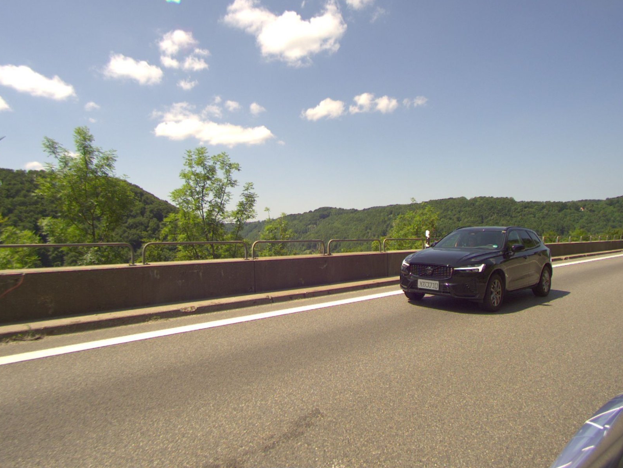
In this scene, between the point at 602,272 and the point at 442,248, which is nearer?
the point at 442,248

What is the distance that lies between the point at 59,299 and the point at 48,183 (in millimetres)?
8413

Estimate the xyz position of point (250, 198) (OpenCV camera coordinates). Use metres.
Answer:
(-2.56, -1.39, 15.88)

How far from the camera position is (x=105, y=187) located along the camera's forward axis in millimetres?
12517

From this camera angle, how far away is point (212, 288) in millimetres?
7825

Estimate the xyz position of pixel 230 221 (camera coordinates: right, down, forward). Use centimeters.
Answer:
(-341, -50, 1607)

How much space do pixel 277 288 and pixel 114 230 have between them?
863 cm

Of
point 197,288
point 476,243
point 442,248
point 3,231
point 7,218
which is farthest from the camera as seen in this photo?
point 3,231

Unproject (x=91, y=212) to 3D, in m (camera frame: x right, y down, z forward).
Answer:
(-7.62, -0.71, 12.96)

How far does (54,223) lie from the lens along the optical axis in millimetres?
12494

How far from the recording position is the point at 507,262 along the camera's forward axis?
25.8 feet

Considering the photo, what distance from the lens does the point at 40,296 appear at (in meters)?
5.73

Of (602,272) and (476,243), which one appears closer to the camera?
(476,243)

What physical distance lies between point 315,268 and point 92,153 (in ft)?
29.5

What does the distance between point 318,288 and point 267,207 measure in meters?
12.1

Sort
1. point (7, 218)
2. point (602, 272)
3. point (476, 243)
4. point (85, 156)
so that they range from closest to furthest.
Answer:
point (476, 243) < point (7, 218) < point (85, 156) < point (602, 272)

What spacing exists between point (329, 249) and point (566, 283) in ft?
23.1

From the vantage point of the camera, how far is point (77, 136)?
12625mm

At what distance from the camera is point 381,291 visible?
9763 mm

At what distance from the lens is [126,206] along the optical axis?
43.1 ft

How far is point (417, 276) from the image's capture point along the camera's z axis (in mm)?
8201

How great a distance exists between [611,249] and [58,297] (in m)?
34.5

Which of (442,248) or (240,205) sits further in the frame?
(240,205)
